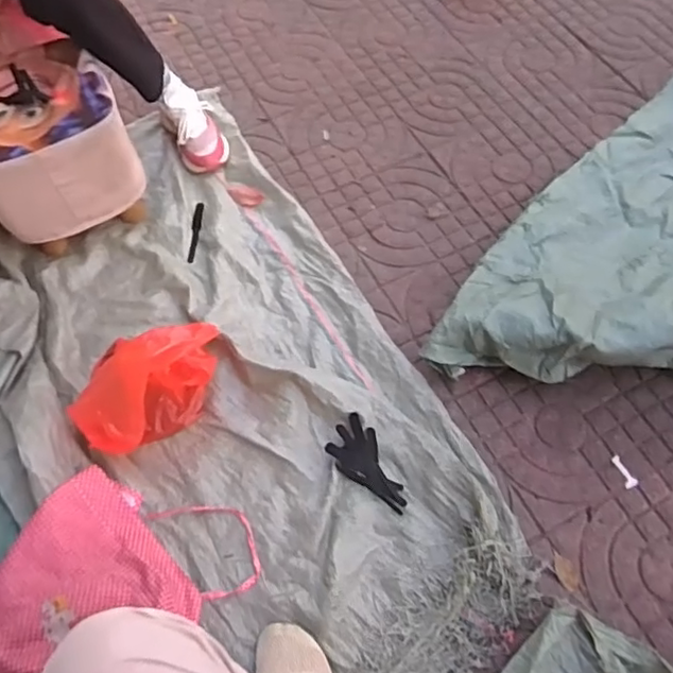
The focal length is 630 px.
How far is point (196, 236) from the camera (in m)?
1.194
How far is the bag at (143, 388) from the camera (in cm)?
94.3
